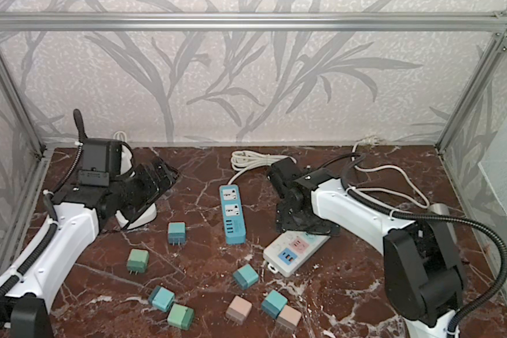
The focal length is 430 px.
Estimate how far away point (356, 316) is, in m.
0.920
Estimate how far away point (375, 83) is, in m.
1.143
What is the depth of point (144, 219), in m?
1.069
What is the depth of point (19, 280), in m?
0.479
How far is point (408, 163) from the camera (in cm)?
120.9
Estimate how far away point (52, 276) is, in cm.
51.1
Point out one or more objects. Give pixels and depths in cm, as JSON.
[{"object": "teal plug adapter", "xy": [246, 275], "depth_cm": 95.9}, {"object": "teal plug adapter near strip", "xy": [177, 232], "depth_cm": 103.1}, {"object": "teal power strip", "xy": [231, 206], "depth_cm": 107.3}, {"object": "teal plug adapter", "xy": [162, 298], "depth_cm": 92.5}, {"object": "teal plug adapter", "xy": [275, 302], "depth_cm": 91.8}]
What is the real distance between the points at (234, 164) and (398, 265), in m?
0.678
